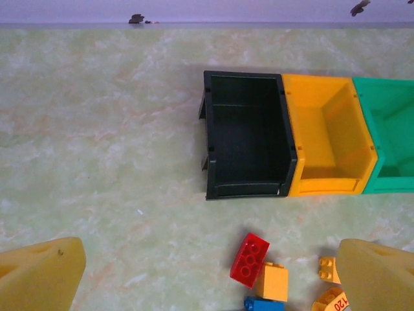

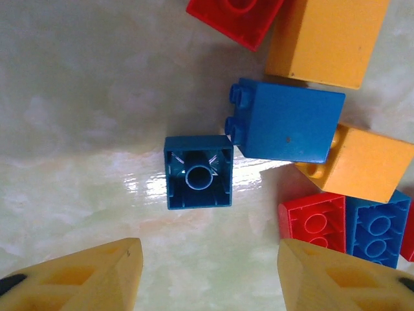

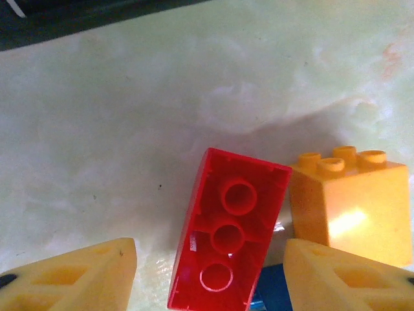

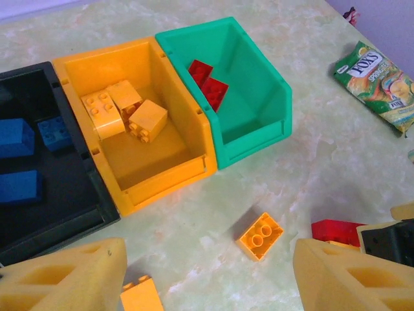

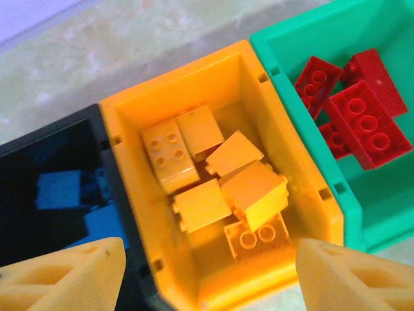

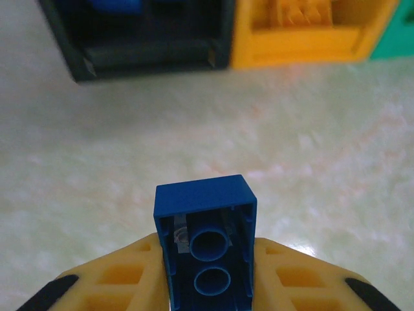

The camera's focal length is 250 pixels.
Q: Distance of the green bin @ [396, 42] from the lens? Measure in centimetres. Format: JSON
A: {"value_cm": 20.9}
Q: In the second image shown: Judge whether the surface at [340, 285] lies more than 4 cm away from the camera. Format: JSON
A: {"value": true}
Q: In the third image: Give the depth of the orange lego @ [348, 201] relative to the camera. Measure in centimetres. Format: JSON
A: {"value_cm": 8.8}
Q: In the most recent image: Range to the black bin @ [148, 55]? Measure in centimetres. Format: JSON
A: {"value_cm": 18.6}
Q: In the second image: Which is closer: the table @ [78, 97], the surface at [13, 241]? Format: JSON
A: {"value": "table @ [78, 97]"}
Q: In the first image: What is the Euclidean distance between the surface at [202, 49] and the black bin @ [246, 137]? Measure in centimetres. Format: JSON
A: {"value_cm": 19.5}
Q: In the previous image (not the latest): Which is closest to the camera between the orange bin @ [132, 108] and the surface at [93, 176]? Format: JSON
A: {"value": "orange bin @ [132, 108]"}
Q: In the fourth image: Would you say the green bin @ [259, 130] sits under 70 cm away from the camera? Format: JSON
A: {"value": true}
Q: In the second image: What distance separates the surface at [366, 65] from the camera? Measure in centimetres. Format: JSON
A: {"value_cm": 10.1}
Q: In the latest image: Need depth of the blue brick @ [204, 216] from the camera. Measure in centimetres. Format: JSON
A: {"value_cm": 8.3}
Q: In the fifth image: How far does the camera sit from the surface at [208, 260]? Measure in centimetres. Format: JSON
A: {"value_cm": 22.6}
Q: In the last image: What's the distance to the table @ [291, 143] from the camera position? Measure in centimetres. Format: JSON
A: {"value_cm": 24.0}
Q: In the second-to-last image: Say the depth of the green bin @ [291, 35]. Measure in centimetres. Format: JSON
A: {"value_cm": 18.9}
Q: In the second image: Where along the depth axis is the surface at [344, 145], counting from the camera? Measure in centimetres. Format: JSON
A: {"value_cm": 11.3}
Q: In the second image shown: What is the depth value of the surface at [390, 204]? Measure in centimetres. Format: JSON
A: {"value_cm": 14.6}
